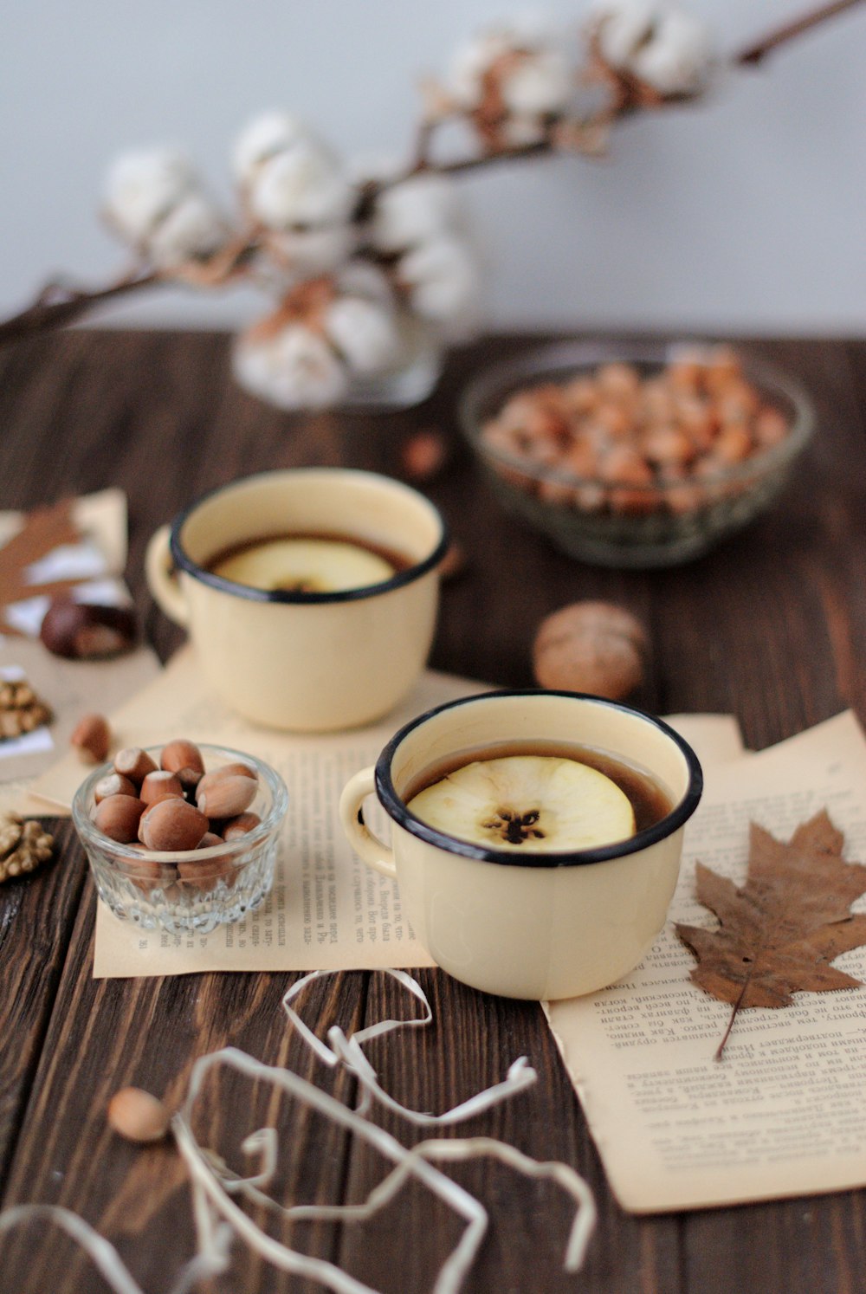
| the cream enamel mug at x=530, y=890 depth estimate | 49.6 cm |
| closer to camera (the pile of hazelnut at x=635, y=432 vs the curled paper ribbon at x=368, y=1074) | the curled paper ribbon |
| depth at the glass bowl of hazelnuts at x=636, y=445 | 72.4 cm |
